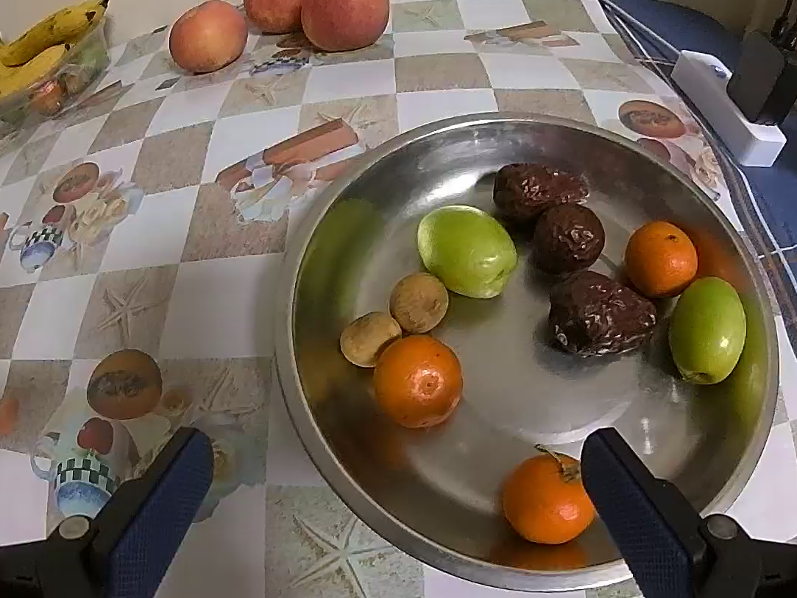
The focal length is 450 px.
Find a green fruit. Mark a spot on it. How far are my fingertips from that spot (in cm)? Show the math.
Where the fingertips would meet: at (397, 429), depth ≈ 12.9 cm
Green fruit: at (463, 245), depth ≈ 19.4 cm
Forward = object depth - fingertip depth = 19.4 - 12.9 = 6.5 cm
Right of the fingertips ≈ 2.9 cm
Down from the fingertips ≈ -6.2 cm
Total distance = sqrt(forward^2 + right^2 + down^2) = sqrt(6.5^2 + 2.9^2 + (-6.2)^2) = 9.4 cm
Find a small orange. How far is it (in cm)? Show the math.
Pixel: (418, 371)
Edge pixels: (417, 335), (417, 427)
Apparent size = 427 - 335 = 92 px
True size ≈ 3.6 cm
Depth = focal length * true size / apparent size = 450 * 3.6 / 92 = 17.6 cm
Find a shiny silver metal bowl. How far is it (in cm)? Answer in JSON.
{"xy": [422, 487], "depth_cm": 17.1}
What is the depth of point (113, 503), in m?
0.070
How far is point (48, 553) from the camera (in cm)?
5.2
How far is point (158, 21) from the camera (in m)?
0.424
